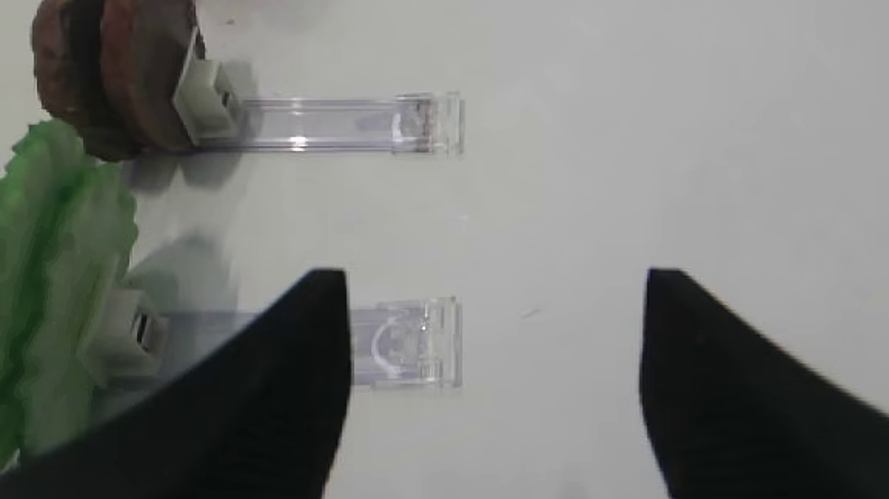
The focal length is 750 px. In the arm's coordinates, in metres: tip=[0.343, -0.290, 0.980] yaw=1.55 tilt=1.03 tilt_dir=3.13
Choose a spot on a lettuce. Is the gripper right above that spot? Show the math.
Lettuce: at (54, 264)
Spot straight below the gripper: below the picture
Offset right in the picture ~ -0.143 m
Offset up in the picture ~ 0.068 m
Picture right, in the arm's axes = (cos(yaw), sin(yaw)) = (cos(1.55), sin(1.55)) = (0.021, 1.000)
Picture up, in the arm's axes = (-sin(yaw), cos(yaw)) = (-1.000, 0.021)
Move = offset right * picture right + offset up * picture up = -0.143 * (0.021, 1.000) + 0.068 * (-1.000, 0.021) = (-0.071, -0.142) m
Goal = tip + move = (0.343, -0.290) + (-0.071, -0.142) = (0.272, -0.432) m
Distance to move = sqrt((-0.071)**2 + (-0.142)**2) = 0.159 m
Lined up (within 0.02 m)? 0.159 >= 0.02, so no
